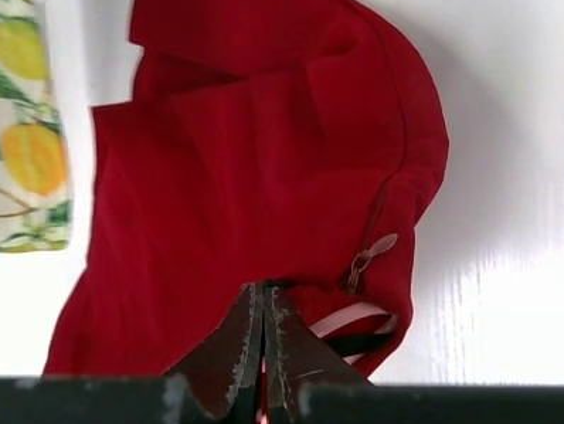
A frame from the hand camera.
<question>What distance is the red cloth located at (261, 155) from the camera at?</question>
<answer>0.362 meters</answer>
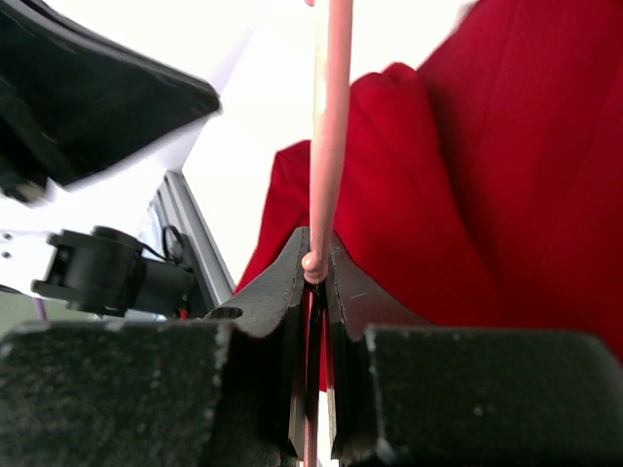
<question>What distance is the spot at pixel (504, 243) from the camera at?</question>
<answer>0.190 meters</answer>
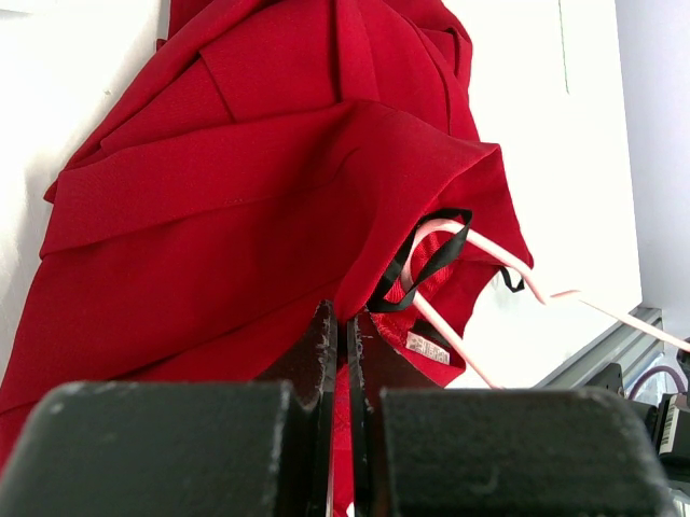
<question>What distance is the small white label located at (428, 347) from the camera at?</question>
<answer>0.278 meters</answer>
